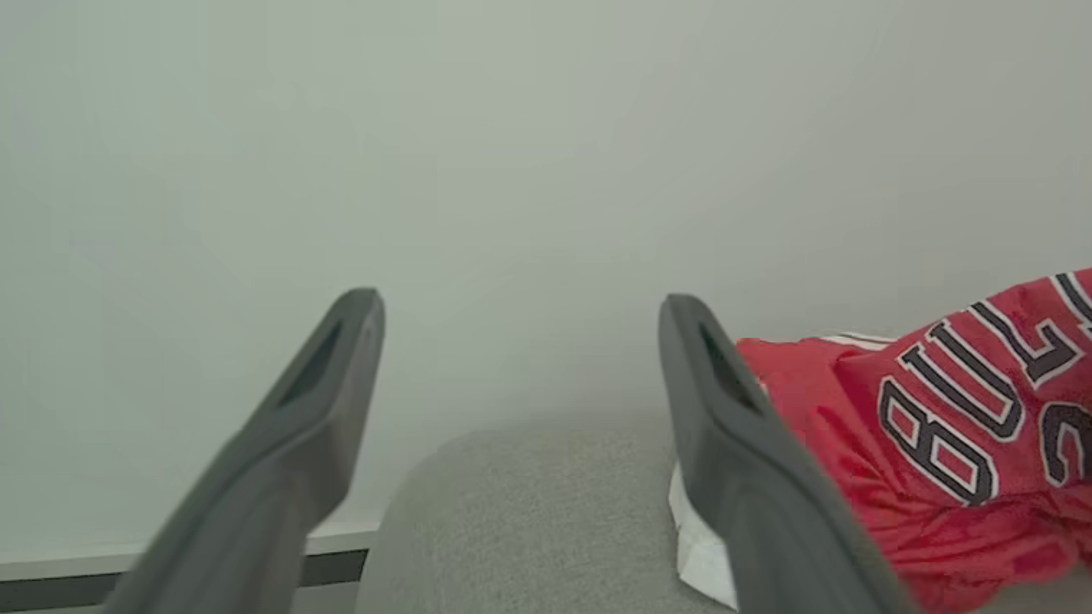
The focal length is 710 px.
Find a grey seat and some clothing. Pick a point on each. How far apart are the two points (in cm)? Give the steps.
Grey seat: at (543, 585), depth ≈ 33.9 cm
Clothing: at (1019, 442), depth ≈ 28.8 cm
Gap in the image plane ≈ 21.3 cm
Depth gap = 33.9 - 28.8 = 5.1 cm
Distance = √(gap in the image plane² + depth gap²) = √(21.3² + 5.1²) = 21.9 cm
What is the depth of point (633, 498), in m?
0.388
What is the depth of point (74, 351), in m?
0.629
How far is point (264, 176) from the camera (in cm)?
61.3
